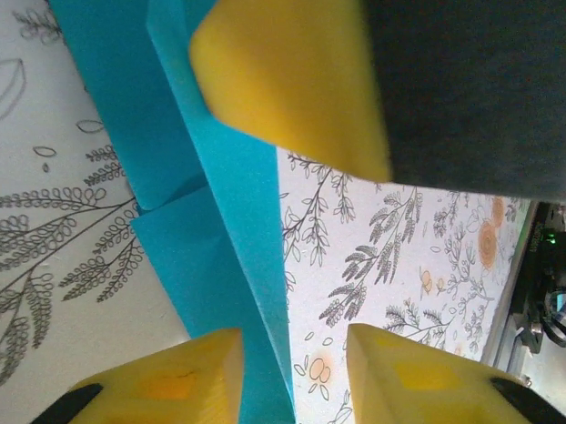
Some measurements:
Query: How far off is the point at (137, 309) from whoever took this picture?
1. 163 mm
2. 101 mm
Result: 2
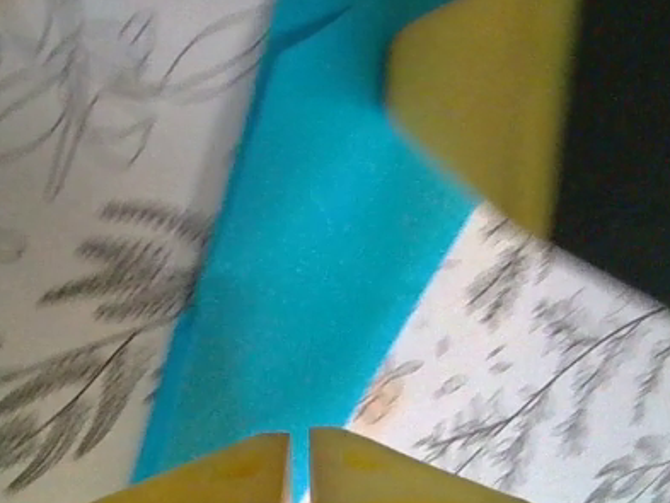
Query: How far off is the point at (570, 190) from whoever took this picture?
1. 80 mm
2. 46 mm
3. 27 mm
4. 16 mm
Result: 1
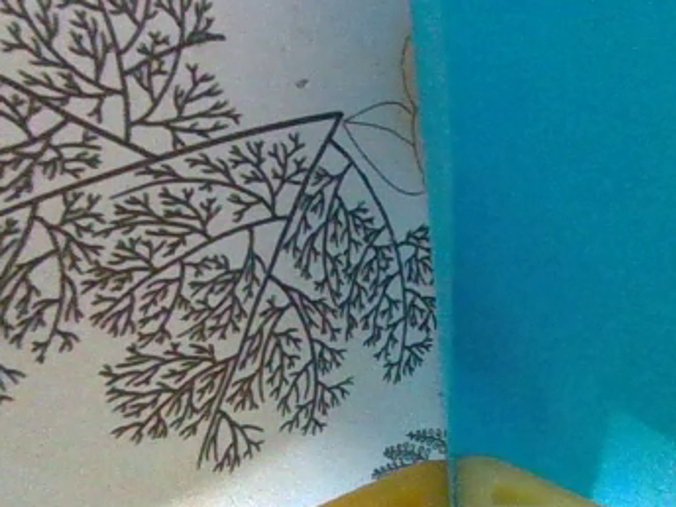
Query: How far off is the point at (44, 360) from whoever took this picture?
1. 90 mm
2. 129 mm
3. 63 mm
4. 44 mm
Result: 1
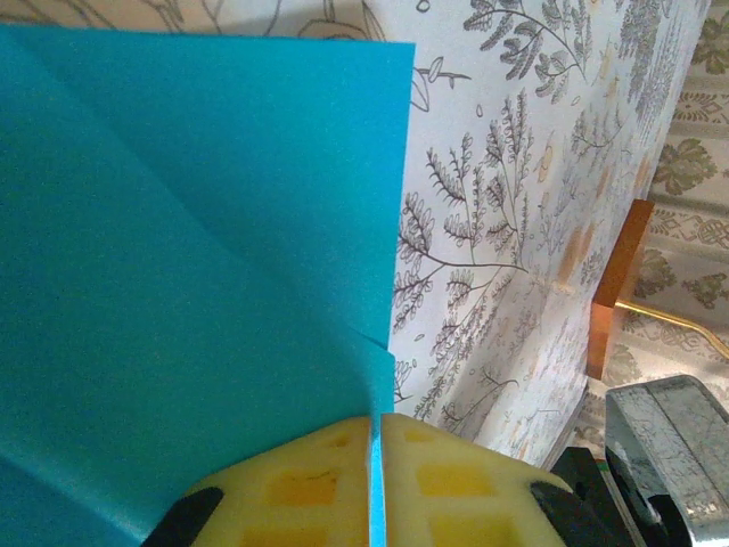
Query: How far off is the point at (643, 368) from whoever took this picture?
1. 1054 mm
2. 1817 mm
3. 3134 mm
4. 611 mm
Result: 4
